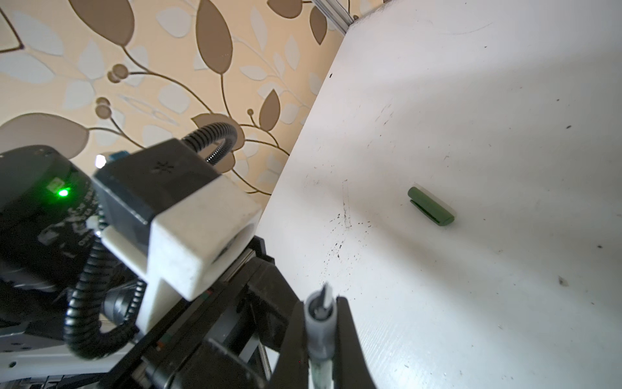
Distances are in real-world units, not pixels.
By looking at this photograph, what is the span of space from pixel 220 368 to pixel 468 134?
28.7 centimetres

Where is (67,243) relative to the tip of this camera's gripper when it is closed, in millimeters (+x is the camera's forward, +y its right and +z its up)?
(20, -131, 23)

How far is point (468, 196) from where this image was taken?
219 mm

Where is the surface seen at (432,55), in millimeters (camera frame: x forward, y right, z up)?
(325, 170, 186)

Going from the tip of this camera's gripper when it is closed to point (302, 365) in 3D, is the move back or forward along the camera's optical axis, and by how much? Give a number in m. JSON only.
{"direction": "back", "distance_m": 0.029}

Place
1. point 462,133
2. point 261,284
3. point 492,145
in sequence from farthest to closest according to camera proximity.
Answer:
point 462,133 → point 492,145 → point 261,284

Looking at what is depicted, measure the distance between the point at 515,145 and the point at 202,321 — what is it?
0.28m

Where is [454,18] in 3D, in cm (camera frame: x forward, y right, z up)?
(31.8, 19.8, 23.3)

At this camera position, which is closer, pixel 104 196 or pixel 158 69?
pixel 104 196

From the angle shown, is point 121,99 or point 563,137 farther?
point 121,99

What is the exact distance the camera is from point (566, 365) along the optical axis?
0.14 m

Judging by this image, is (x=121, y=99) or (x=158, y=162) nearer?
(x=158, y=162)

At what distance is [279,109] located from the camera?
2.144 feet

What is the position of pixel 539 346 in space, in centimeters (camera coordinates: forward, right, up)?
(15.0, 15.3, -10.3)

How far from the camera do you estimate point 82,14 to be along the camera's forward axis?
16.97 inches

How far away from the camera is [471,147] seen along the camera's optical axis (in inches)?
9.22

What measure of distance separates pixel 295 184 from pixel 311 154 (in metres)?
0.08

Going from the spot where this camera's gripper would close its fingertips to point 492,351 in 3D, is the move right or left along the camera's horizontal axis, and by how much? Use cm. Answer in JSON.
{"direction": "right", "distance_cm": 13.5}

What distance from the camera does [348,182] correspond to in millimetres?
374

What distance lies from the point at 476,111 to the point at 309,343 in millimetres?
279

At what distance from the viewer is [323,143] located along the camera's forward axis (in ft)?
1.61

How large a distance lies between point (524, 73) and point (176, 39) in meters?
0.65

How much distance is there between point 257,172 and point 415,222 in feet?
1.72

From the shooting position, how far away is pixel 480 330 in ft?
0.58

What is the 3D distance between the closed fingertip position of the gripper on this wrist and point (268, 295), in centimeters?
4.7

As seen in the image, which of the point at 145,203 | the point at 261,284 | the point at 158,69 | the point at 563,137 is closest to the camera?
the point at 145,203

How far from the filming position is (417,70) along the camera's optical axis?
0.34 metres
